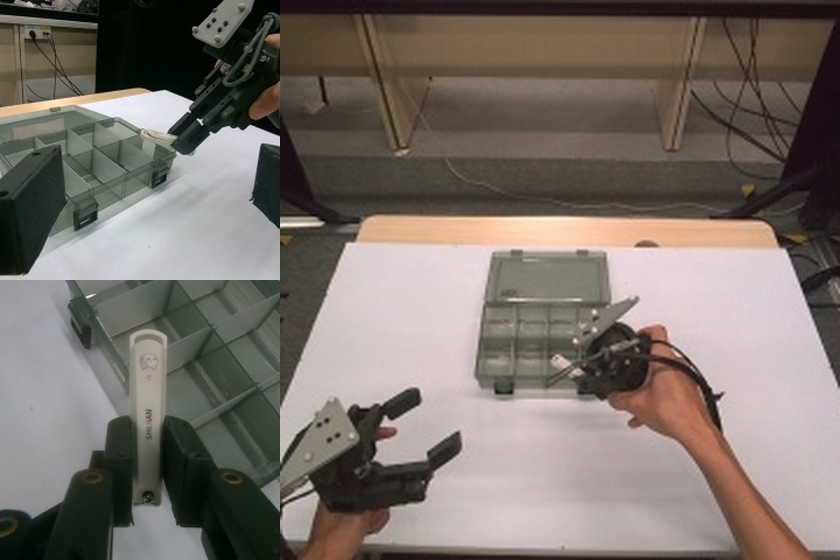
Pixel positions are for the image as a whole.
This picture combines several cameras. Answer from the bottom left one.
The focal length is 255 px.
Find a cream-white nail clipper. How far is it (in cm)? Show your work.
Location: (147, 404)
Edges: (148, 329), (148, 504)
Apparent span = 504 - 329 = 175 px
True span ≈ 6.2 cm
Depth = focal length * true span / apparent span = 255 * 6.2 / 175 = 9.0 cm
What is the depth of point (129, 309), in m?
0.184
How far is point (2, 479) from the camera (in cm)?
17.0
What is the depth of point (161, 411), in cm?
8.7
